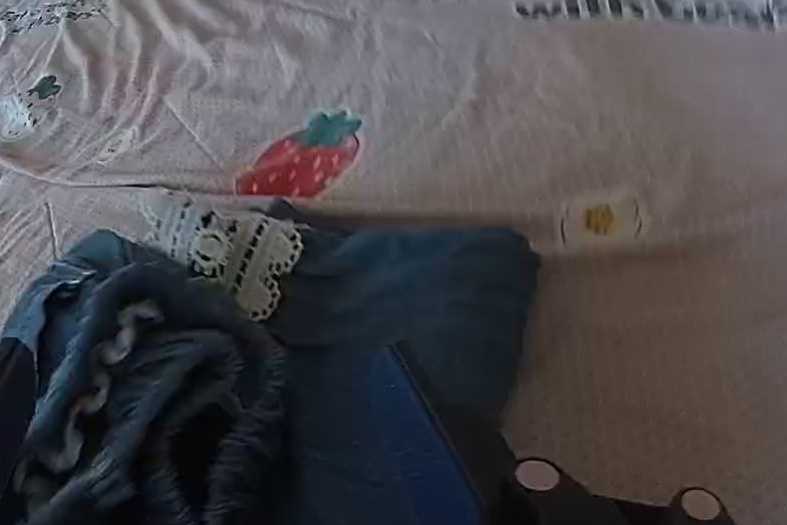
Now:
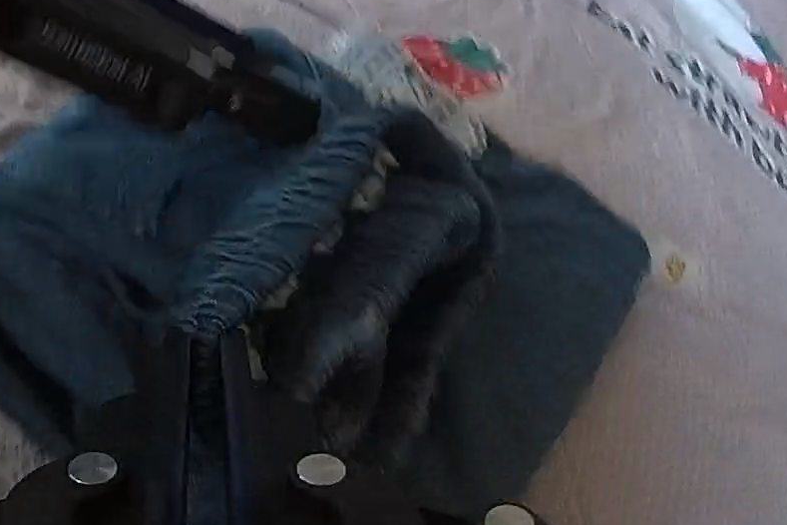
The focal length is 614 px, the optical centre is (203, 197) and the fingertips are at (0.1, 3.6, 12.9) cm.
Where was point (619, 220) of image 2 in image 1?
[474, 235]
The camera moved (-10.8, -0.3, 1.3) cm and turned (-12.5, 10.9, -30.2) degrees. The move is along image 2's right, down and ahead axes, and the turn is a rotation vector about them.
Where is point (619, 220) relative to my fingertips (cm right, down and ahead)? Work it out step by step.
Match in image 1: (474, 235)
Lens distortion: too large to triangulate
Depth by eye ≈ 18.8 cm
Right of the camera ≈ 15.3 cm
Down from the camera ≈ 0.8 cm
From the fingertips = (right, down, depth) - fingertips = (15.3, 0.8, 18.8) - (0.1, 3.6, 12.9) = (15.2, -2.8, 5.9) cm
If I closed now, would that point be between the fingertips? no
